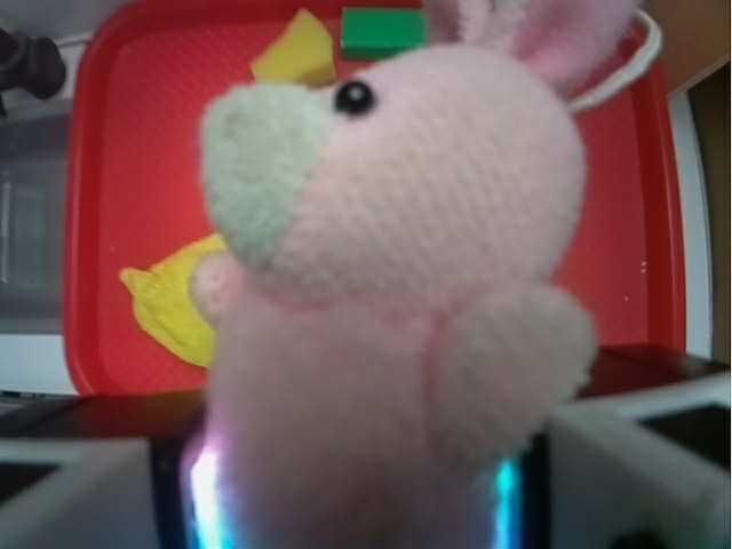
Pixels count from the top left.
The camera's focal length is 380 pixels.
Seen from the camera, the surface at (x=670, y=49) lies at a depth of 225 millimetres.
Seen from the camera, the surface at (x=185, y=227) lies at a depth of 274 millimetres.
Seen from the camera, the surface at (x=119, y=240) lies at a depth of 278 millimetres.
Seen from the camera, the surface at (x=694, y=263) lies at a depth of 251 millimetres.
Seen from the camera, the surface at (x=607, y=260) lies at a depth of 250 millimetres.
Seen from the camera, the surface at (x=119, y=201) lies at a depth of 280 millimetres.
